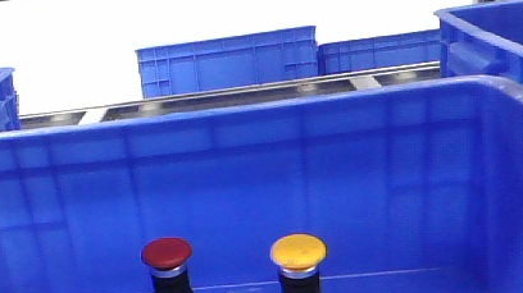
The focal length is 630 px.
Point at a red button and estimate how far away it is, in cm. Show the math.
Position in the image: (166, 253)
Opposite edges: (142, 253), (191, 253)
Apparent size = 191 - 142 = 49 px
Physical size: about 3.7 cm
Depth = focal length * physical size / apparent size = 630 * 3.7 / 49 = 47.6 cm
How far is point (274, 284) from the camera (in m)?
0.536
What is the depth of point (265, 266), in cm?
53.3
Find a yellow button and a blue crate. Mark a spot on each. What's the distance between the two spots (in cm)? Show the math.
Yellow button: pixel (299, 251), depth: about 43.6 cm
Blue crate: pixel (277, 55), depth: about 142.9 cm
Offset in the image plane: about 42.3 cm
Depth offset = 142.9 - 43.6 = 99.3 cm
Straight-line distance = sqrt(offset in the image plane^2 + depth offset^2) = sqrt(42.3^2 + 99.3^2) = 107.9 cm
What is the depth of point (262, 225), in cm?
51.8
